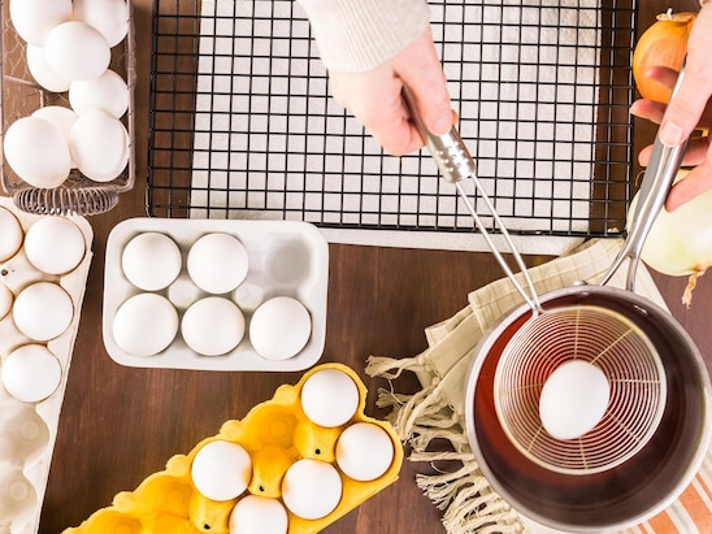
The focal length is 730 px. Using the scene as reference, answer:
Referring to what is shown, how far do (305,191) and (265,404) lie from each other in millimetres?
217

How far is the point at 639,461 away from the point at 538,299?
201mm

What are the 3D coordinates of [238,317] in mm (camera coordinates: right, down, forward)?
(-111, 48, 689)

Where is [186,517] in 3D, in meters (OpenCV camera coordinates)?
(-0.17, 0.25, 0.74)

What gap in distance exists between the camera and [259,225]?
695mm

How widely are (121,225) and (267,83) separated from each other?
207 millimetres

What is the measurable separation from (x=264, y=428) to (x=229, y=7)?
432mm

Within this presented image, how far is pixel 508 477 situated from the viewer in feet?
2.10

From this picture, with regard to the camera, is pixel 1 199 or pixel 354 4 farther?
pixel 1 199

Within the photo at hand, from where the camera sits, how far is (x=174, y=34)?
75 cm

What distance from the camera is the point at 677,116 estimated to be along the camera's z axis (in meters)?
0.55

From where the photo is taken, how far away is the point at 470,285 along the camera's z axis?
77 centimetres

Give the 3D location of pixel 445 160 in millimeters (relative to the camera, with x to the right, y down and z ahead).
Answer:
(66, -79, 539)

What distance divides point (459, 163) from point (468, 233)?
0.22 meters

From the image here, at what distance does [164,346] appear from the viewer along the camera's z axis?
0.68 meters

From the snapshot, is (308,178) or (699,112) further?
(308,178)

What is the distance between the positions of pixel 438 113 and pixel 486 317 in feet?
0.90

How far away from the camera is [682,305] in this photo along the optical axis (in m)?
0.77

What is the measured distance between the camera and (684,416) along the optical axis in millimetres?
637

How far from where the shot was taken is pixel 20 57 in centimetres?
77

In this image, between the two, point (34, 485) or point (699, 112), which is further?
point (34, 485)
